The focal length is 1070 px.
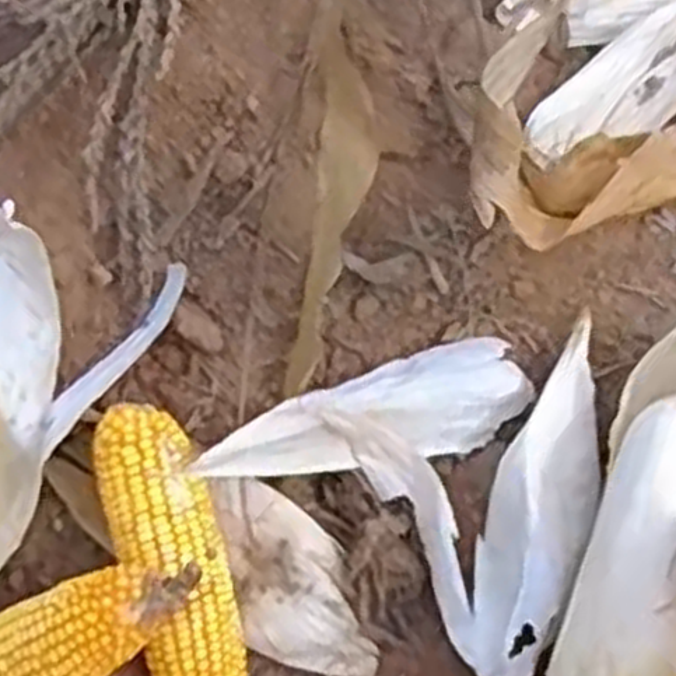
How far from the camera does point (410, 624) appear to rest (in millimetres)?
606

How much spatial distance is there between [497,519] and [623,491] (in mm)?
70

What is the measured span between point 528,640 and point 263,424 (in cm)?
16.9

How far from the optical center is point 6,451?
584mm

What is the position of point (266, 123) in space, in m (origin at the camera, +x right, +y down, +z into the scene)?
(-0.040, -0.121, 0.593)

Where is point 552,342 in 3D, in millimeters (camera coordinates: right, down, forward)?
(126, 1, 633)

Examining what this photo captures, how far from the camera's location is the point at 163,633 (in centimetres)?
54.5

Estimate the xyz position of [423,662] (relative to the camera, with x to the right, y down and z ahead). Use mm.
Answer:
(46, 172, 605)

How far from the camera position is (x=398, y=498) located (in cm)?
60.5

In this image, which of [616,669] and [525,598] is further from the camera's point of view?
[525,598]

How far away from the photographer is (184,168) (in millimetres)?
601

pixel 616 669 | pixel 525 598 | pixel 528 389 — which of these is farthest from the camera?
pixel 528 389

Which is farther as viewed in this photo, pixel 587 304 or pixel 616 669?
pixel 587 304

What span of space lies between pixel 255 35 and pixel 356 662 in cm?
34.8

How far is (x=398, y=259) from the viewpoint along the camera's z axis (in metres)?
0.611

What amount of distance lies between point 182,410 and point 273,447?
6.5cm

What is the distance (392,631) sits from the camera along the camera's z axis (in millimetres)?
595

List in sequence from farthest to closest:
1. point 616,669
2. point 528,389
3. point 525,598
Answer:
point 528,389 > point 525,598 > point 616,669

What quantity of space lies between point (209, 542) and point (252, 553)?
44 mm

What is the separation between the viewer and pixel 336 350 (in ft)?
2.058

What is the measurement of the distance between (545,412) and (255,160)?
214mm

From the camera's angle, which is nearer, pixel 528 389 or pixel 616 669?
pixel 616 669

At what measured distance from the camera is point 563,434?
60.0 centimetres
